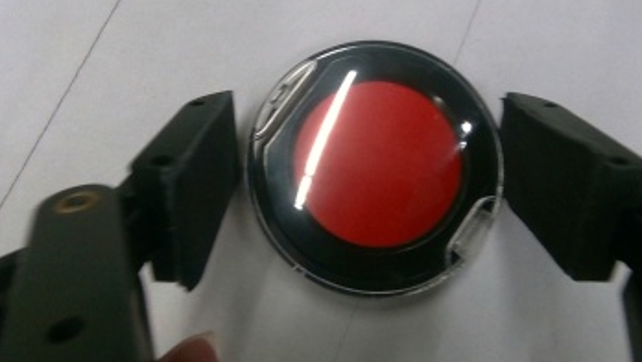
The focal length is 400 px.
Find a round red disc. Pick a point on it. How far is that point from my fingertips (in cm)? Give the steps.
Where the fingertips would meet: at (359, 138), depth ~ 10.8 cm
Round red disc: at (375, 163), depth ~ 9.9 cm
Ahead = object depth - fingertip depth = 9.9 - 10.8 = -0.9 cm
Right of the fingertips ~ 0.4 cm
Down from the fingertips ~ 0.7 cm
Total distance = sqrt(ahead**2 + right**2 + down**2) = sqrt((-0.9)**2 + 0.4**2 + 0.7**2) = 1.2 cm
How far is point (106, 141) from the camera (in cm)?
10.6
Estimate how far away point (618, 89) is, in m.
0.113
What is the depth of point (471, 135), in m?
0.100
